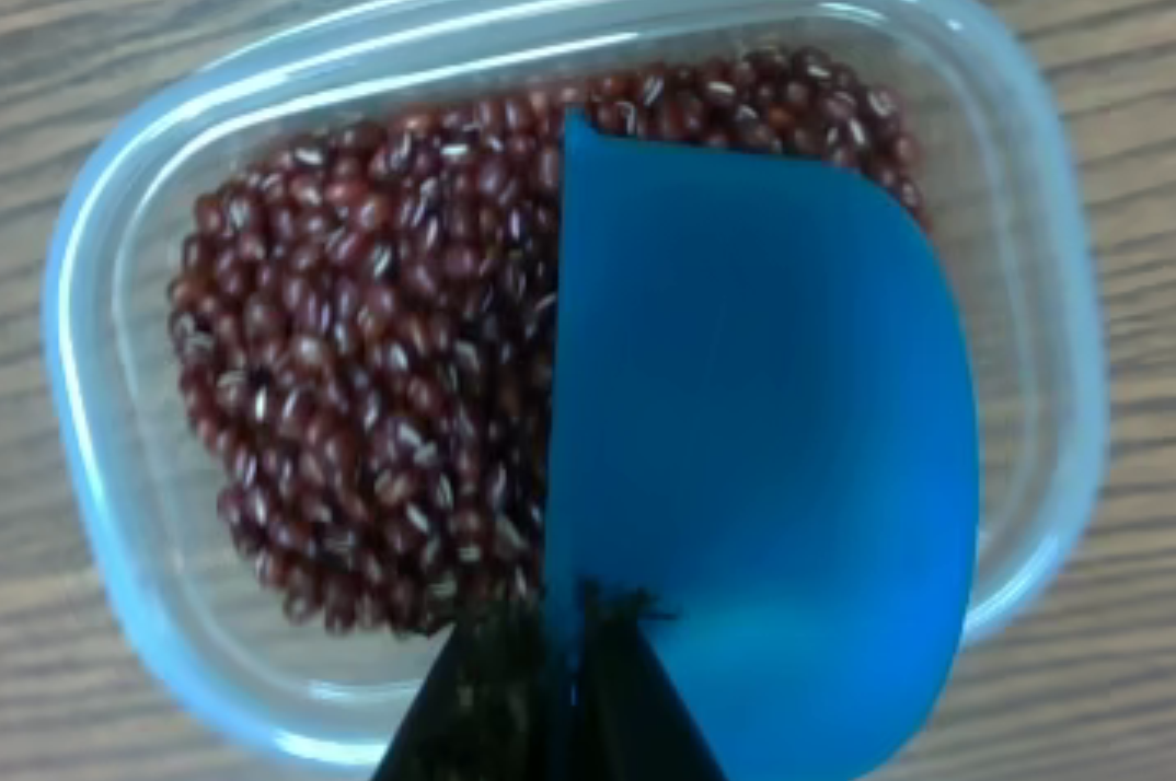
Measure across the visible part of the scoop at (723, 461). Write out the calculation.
Physical span ≈ 4.4 cm
Opposite edges: (553, 453), (976, 475)
Span in pixels = √((976 − 553)² + (475 − 453)²) = 424 px
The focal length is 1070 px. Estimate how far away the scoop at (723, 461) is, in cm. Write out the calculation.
Distance = focal length × physical span / span in pixels = 1070 × 4.4 / 424 = 11.1 cm
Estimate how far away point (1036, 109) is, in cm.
15.8
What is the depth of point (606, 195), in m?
0.117
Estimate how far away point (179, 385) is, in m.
0.184
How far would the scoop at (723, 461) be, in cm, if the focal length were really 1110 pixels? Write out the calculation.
Distance = focal length × physical span / span in pixels = 1110 × 4.4 / 424 = 11.5 cm
